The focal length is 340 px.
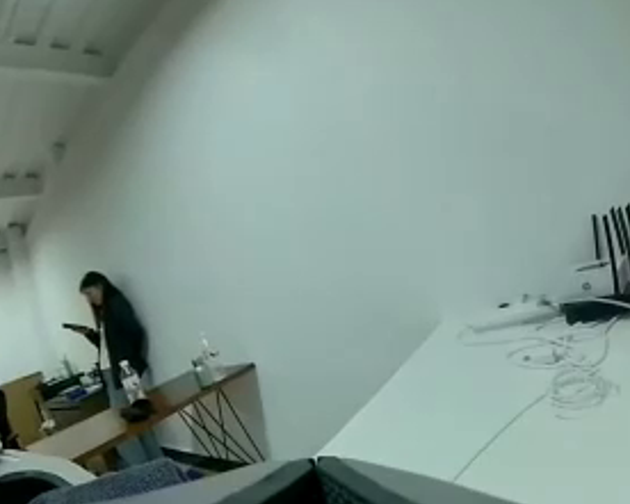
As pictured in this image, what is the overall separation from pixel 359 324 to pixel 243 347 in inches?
26.89

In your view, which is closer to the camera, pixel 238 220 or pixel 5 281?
pixel 238 220

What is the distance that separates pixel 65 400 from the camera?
99.00 inches

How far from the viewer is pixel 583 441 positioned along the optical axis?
0.311m

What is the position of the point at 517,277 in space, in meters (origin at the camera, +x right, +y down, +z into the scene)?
(0.604, 0.065, 0.938)

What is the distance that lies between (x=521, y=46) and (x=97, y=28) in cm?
230.2

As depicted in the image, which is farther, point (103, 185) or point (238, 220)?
point (103, 185)

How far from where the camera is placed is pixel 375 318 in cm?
122.9

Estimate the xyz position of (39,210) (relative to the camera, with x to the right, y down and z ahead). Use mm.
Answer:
(-3061, -525, 3287)

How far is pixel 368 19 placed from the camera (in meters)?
1.088

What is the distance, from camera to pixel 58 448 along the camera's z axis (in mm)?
1076

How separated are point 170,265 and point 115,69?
1.439m

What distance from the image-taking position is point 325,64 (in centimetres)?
120.9

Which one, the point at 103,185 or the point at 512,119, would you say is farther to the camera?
the point at 103,185

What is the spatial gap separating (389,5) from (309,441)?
5.951ft

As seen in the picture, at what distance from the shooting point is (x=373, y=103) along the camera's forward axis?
1131 millimetres

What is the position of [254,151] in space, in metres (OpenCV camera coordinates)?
(-0.258, -0.432, 1.453)

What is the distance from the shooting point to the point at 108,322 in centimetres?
213.6

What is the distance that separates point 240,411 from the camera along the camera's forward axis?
1716 mm

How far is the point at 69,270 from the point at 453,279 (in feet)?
11.039

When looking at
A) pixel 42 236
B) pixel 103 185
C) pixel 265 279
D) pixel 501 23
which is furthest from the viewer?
pixel 42 236

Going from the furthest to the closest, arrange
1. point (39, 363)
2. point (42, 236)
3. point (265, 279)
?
point (39, 363) > point (42, 236) > point (265, 279)

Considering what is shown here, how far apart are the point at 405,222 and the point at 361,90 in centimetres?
48.3
